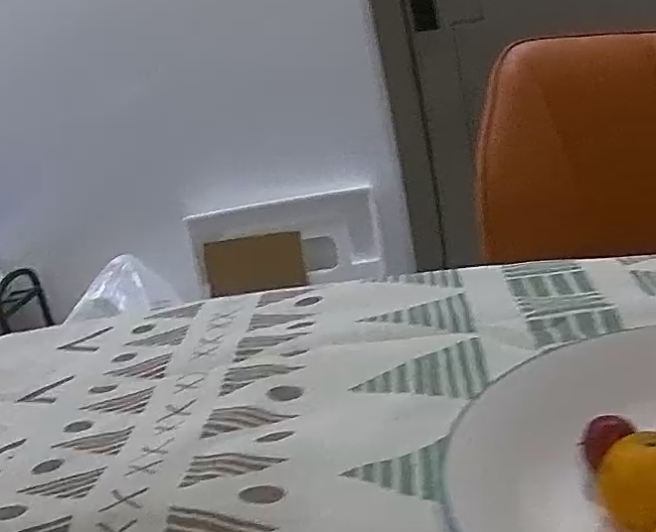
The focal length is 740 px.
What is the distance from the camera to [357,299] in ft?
1.685

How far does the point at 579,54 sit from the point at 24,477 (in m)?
0.673

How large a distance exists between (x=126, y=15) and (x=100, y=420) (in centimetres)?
149.7

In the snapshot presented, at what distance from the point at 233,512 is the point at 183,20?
1571 millimetres

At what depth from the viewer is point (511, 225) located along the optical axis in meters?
0.679

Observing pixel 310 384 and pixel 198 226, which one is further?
pixel 198 226

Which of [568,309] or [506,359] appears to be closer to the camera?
[506,359]

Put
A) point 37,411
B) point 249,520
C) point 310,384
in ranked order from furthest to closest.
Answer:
point 37,411 > point 310,384 > point 249,520

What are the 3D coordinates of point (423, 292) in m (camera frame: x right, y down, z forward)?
(0.065, 0.017, 0.507)

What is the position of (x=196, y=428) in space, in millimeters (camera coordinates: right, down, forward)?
(-68, 83, 373)

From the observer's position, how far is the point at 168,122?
1.758 meters

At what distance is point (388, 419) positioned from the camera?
0.351 m

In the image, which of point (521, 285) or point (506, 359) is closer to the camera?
point (506, 359)

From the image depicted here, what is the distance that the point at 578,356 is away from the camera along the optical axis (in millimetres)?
308

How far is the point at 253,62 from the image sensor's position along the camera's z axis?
1686mm

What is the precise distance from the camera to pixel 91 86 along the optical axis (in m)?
1.751

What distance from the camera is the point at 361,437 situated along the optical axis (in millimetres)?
339

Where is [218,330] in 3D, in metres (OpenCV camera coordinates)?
(-0.076, 0.044, 0.509)

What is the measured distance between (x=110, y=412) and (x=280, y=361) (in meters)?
0.105

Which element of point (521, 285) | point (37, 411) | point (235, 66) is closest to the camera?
point (37, 411)

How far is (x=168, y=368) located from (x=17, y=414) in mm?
104

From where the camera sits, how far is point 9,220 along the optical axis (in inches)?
74.48

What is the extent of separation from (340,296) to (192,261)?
53.95 inches
